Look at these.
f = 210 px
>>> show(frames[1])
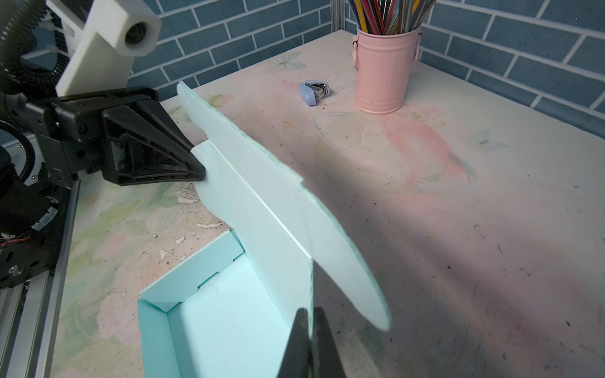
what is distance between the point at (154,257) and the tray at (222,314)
It's about 129 mm.
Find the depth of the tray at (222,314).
About 223 mm from the camera.
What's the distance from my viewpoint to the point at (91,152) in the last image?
183 mm, roughly.
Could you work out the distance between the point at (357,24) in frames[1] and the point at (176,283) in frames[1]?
Just about 409 mm.
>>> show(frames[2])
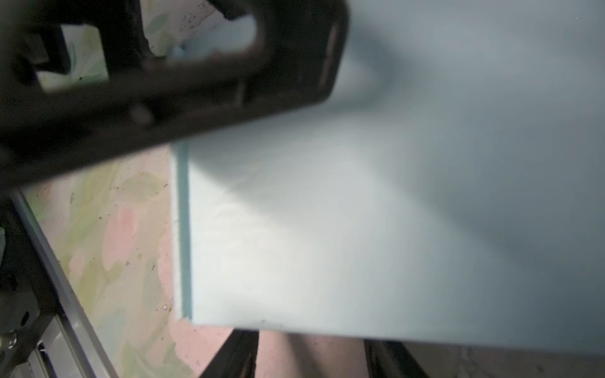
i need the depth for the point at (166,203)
The point at (166,203) sits about 148 mm away.
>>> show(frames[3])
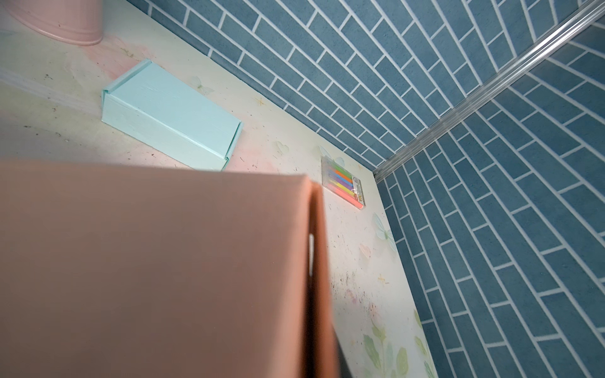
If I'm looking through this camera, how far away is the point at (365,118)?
Somewhere near 676 mm.
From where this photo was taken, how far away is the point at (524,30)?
About 523 mm.
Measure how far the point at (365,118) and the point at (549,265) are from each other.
approx 527 mm
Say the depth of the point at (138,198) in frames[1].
The depth is 342 mm.
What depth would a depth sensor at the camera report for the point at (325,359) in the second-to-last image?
100 mm.
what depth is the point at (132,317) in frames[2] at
Approximately 141 mm.
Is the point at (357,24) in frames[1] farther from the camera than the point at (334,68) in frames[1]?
No.
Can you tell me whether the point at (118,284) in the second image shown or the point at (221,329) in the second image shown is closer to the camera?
It's the point at (221,329) in the second image shown.
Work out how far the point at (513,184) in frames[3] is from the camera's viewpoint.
I'd estimate 500 mm.
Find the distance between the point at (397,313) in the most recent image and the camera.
Close to 464 mm.
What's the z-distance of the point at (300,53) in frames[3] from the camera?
About 529 mm.
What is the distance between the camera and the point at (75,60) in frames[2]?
Maybe 216 mm.
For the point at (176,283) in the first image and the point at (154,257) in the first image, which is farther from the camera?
the point at (154,257) in the first image
